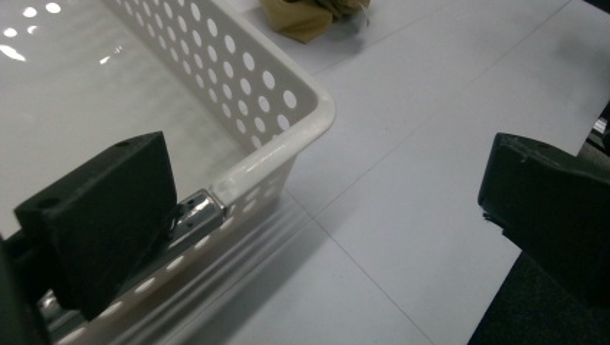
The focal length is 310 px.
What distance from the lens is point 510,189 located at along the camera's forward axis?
0.255ft

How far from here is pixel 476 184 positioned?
233mm

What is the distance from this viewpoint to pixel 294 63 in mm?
137

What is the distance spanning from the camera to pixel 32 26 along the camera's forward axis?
227 millimetres

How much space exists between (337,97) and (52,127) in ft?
0.640

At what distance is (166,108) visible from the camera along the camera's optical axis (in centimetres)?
21.4

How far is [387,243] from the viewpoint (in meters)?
0.193

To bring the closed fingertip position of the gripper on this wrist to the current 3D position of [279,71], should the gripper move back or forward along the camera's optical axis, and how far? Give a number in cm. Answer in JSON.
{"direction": "forward", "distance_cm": 3.2}

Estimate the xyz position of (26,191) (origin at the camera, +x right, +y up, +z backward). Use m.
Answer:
(-0.151, -0.010, -0.168)

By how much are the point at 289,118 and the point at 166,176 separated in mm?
79

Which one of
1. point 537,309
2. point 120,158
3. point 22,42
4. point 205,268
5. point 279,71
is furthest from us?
point 22,42

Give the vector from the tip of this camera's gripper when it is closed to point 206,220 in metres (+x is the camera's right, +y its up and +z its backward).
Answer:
(-0.034, -0.019, 0.015)

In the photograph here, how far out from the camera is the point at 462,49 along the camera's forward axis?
329 millimetres

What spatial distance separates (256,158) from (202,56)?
0.358 feet

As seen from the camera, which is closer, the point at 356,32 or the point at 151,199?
the point at 151,199

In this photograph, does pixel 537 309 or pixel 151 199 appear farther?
pixel 537 309

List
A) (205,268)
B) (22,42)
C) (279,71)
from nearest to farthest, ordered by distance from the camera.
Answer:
(279,71)
(205,268)
(22,42)

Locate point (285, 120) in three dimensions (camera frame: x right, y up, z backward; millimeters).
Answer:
(-10, 26, -153)

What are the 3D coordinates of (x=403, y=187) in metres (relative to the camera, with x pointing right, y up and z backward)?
(0.069, -0.010, -0.218)

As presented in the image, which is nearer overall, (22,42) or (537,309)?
(537,309)

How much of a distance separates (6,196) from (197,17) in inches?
5.47

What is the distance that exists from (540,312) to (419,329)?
0.263 ft

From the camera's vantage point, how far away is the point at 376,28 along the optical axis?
31.8 centimetres

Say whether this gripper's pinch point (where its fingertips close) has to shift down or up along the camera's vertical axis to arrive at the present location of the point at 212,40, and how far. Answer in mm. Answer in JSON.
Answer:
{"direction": "up", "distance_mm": 66}

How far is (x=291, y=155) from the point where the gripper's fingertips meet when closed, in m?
0.010

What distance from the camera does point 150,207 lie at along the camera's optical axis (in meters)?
0.076

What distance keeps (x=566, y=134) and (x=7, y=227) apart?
1.377ft
